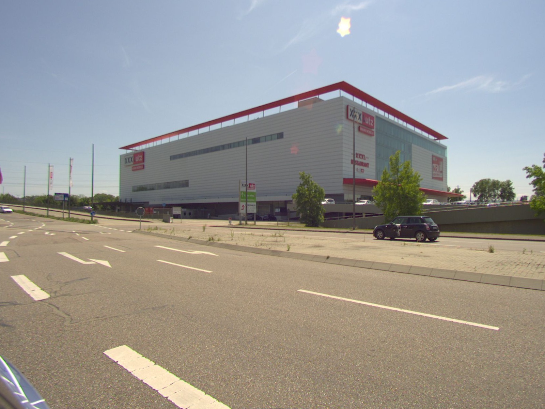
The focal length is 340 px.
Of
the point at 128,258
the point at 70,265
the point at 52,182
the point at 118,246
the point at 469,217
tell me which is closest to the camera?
the point at 70,265

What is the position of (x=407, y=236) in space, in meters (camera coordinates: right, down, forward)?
(7.58, 1.75, 18.82)

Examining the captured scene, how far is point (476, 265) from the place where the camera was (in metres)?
7.90

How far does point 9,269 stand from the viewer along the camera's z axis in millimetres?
8864

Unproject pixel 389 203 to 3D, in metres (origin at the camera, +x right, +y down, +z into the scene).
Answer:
(11.34, -0.05, 32.67)

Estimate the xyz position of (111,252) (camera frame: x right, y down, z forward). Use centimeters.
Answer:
(-596, 172, 1273)

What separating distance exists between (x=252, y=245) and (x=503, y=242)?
14.2 metres

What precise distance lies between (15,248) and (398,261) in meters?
15.1

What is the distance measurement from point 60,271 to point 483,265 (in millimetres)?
10040

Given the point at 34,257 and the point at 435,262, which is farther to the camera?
the point at 34,257

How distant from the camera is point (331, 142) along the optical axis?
77.2 meters

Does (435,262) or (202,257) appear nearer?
(435,262)

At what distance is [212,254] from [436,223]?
12462 millimetres

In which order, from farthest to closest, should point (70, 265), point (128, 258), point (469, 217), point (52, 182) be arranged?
point (52, 182) → point (469, 217) → point (128, 258) → point (70, 265)

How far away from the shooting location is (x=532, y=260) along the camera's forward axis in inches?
338

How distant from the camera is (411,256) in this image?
9.60 m

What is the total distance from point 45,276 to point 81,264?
1914mm

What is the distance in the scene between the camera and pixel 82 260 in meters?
10.3

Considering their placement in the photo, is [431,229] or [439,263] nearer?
[439,263]

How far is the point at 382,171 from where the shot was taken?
3340 centimetres

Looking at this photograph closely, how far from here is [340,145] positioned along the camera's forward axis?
7555 cm

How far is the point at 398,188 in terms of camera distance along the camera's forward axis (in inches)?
1267

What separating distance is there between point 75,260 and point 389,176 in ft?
95.6
